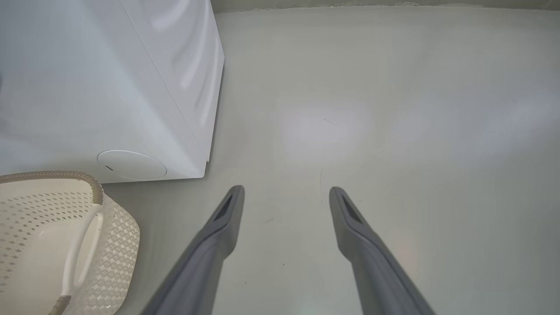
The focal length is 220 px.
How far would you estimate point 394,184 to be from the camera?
0.392 meters

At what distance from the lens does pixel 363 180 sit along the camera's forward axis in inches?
15.76

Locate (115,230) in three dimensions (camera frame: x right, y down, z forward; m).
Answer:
(-0.234, 0.101, 0.295)

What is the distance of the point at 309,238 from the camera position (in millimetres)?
351

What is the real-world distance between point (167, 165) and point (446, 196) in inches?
19.21

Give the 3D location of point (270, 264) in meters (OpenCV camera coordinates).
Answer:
(-0.017, 0.166, 0.334)

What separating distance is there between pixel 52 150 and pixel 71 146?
0.132 feet

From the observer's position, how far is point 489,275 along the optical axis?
30.2 centimetres

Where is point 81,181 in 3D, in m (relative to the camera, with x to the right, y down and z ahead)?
(-0.287, 0.033, 0.297)

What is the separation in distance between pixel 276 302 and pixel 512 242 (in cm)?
38.2

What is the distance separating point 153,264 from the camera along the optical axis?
13.61 inches

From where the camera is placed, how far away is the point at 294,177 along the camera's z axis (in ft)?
1.354

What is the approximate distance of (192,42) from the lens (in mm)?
379

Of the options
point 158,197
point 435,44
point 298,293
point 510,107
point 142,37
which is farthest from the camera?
point 435,44

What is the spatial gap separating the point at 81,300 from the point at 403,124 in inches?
23.47

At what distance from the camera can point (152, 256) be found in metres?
0.352

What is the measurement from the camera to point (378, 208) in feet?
1.212

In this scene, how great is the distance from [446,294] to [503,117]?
42.4 centimetres

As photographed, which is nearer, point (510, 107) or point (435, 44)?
point (510, 107)

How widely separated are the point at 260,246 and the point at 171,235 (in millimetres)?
159

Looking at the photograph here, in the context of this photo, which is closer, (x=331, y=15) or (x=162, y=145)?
(x=162, y=145)

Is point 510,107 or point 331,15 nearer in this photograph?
point 510,107

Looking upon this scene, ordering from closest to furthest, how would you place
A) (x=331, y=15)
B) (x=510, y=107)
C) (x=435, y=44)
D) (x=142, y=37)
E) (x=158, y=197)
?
1. (x=142, y=37)
2. (x=158, y=197)
3. (x=510, y=107)
4. (x=435, y=44)
5. (x=331, y=15)
